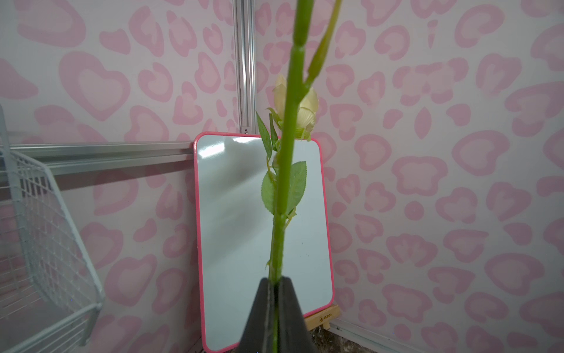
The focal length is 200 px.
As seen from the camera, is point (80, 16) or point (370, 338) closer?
point (80, 16)

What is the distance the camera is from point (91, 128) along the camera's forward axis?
255 millimetres

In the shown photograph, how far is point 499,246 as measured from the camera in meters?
0.346

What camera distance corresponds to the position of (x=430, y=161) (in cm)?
37.4

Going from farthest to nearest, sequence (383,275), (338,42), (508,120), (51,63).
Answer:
1. (383,275)
2. (338,42)
3. (508,120)
4. (51,63)

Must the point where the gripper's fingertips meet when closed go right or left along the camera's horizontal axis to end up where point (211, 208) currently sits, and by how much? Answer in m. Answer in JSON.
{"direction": "left", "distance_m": 0.109}

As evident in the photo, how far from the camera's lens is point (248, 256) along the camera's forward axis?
1.144ft

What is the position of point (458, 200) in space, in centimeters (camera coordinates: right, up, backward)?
(33.9, -4.2, -36.4)

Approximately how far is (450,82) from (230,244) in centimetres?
46.6

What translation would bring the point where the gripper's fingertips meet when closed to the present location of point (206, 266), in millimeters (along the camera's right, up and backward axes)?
(-113, -87, -225)

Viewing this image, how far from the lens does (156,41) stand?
0.318 m

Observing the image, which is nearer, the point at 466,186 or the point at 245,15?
the point at 466,186

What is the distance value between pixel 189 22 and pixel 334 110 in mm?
327

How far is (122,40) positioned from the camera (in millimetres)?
278

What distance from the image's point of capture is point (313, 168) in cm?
43.5

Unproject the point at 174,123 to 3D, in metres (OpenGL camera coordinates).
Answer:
(-0.181, 0.087, -0.353)

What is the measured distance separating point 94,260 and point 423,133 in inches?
21.80

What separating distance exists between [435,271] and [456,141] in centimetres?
24.2

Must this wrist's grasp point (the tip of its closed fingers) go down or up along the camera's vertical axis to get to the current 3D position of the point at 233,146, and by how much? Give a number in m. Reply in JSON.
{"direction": "up", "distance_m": 0.102}

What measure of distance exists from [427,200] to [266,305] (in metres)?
0.438

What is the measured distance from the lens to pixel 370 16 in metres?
0.384

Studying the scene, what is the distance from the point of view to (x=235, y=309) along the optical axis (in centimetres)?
32.8

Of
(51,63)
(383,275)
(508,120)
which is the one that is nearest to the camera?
(51,63)

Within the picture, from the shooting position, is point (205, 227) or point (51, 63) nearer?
point (51, 63)

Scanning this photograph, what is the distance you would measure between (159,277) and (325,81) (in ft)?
1.577

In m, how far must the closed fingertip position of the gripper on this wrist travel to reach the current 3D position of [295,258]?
0.316

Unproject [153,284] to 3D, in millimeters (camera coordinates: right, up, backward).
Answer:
(-197, -165, -319)
